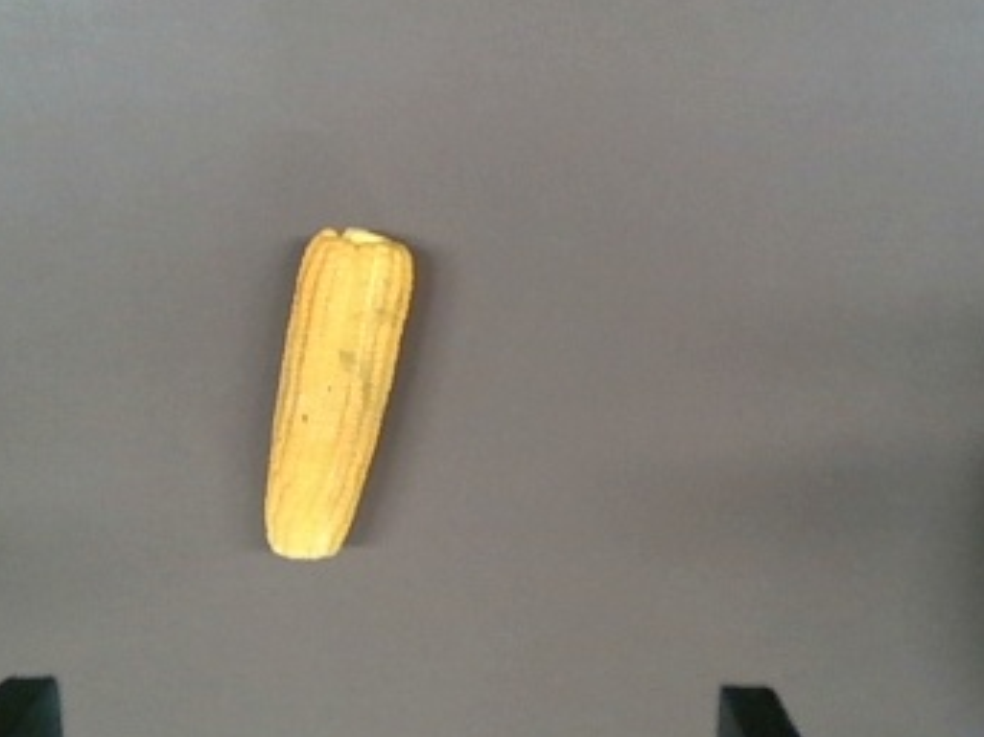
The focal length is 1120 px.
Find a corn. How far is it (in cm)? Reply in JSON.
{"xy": [355, 286], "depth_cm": 48.9}
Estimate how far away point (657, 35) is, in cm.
50.8
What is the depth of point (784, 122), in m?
0.514
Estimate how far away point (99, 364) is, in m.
0.540
